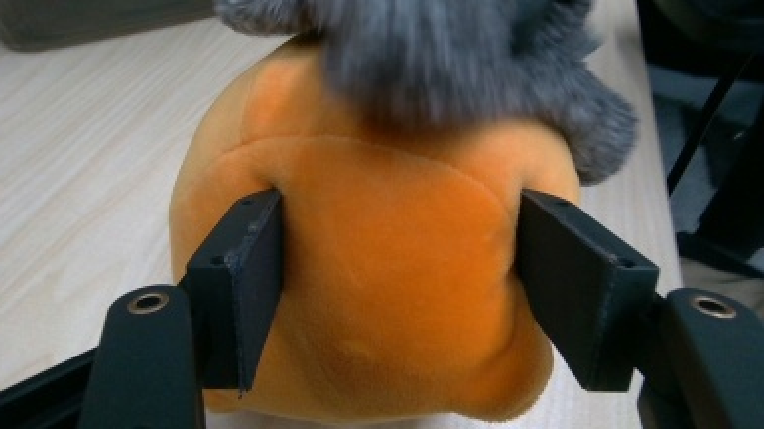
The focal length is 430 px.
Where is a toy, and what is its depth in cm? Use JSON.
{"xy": [399, 118], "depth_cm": 7.5}
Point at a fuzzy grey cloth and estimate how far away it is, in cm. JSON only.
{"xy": [409, 12], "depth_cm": 7.6}
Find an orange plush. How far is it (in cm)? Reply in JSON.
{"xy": [405, 338], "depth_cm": 8.4}
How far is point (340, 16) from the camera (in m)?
0.071
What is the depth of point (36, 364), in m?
0.156
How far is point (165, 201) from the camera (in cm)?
20.4
